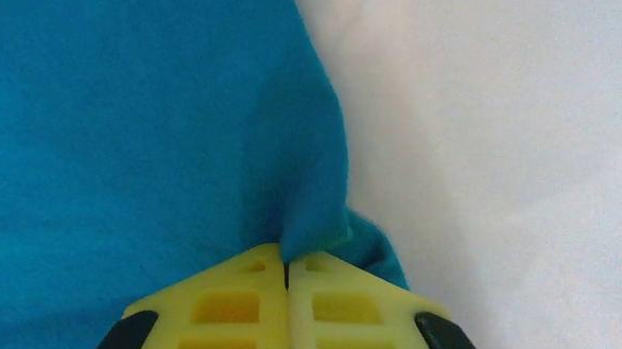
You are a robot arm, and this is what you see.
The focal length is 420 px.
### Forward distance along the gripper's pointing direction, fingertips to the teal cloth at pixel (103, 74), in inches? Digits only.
0.8

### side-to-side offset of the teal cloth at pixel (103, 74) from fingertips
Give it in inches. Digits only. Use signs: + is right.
-1.6

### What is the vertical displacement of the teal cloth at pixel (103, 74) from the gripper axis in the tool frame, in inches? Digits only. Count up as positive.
1.5

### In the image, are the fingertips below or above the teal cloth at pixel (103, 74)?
below

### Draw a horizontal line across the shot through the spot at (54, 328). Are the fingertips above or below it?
above

